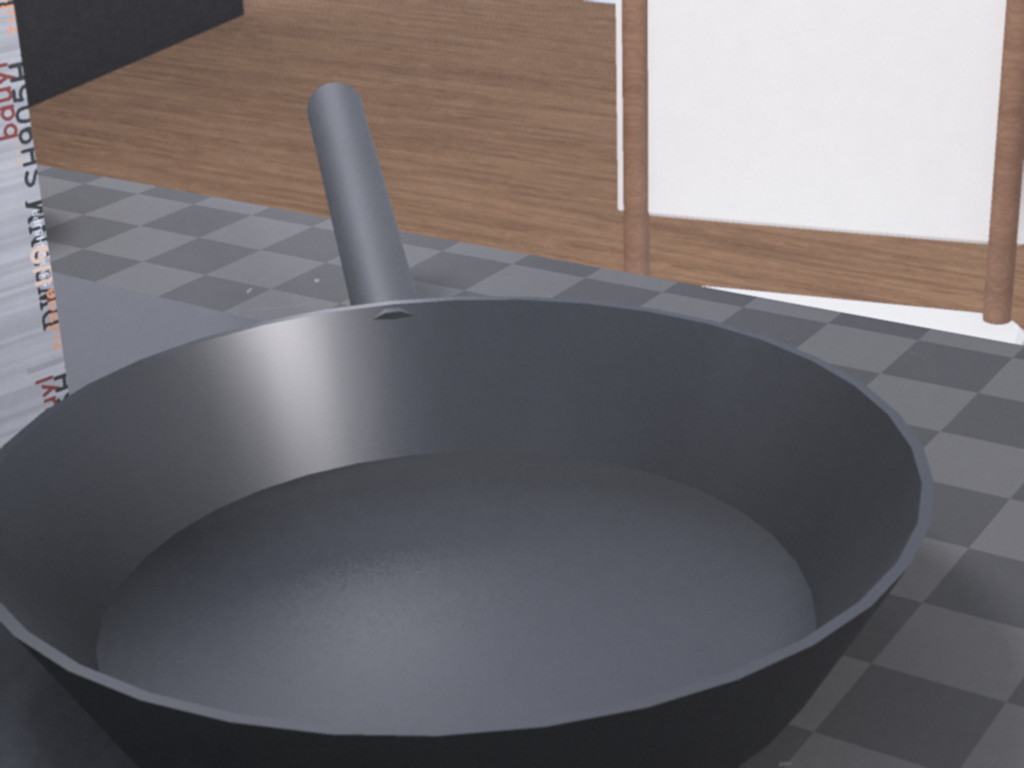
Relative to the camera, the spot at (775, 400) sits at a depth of twenty inches.
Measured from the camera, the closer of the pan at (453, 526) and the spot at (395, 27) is the pan at (453, 526).
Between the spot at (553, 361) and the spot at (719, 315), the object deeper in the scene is the spot at (719, 315).
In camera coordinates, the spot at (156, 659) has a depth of eighteen inches.
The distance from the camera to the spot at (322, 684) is seventeen inches.
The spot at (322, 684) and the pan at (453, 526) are three inches apart.
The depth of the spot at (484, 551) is twenty inches.
